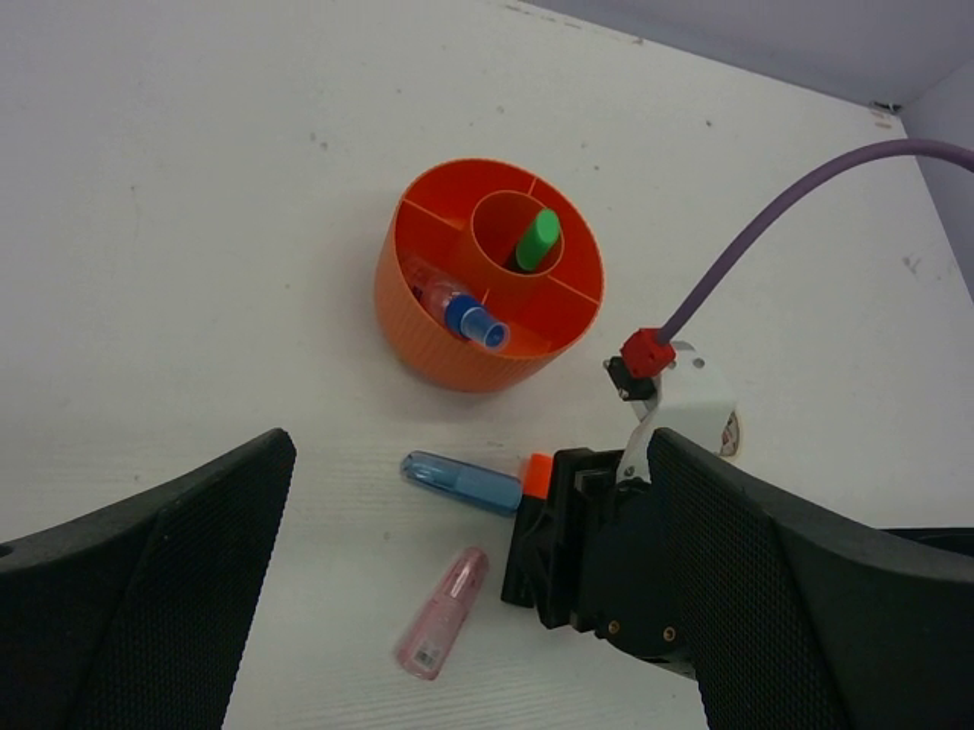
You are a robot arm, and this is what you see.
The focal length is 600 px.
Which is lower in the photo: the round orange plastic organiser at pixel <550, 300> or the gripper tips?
the gripper tips

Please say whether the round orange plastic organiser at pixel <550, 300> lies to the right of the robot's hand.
yes

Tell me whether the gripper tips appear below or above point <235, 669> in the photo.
above

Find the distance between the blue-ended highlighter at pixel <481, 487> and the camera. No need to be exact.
around 409 mm

